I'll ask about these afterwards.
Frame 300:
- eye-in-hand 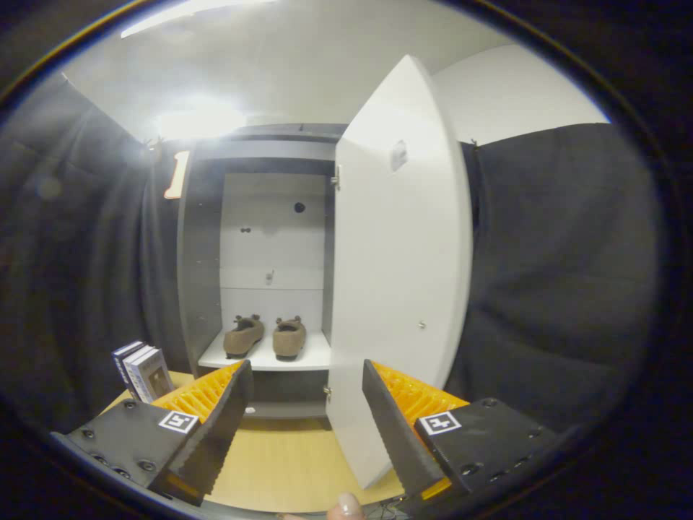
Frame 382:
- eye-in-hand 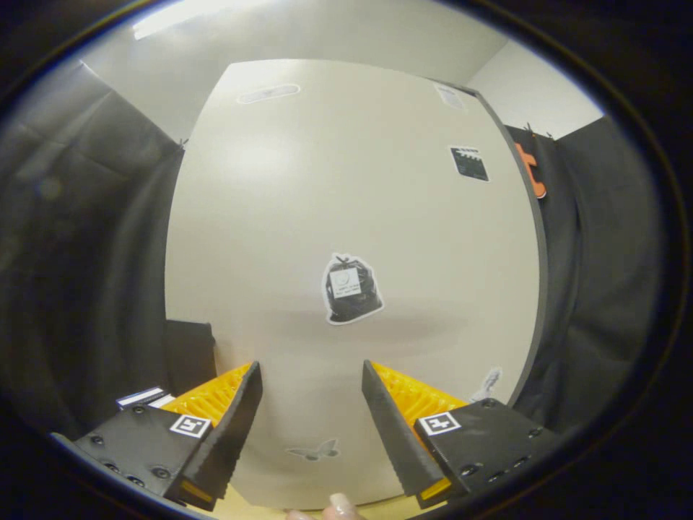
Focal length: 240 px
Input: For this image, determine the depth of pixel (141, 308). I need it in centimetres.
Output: I'd estimate 50.2cm.
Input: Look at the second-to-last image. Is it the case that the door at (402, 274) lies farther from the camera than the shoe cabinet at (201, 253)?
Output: no
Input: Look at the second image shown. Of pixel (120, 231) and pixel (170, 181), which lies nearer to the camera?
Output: Pixel (120, 231) is nearer the lens.
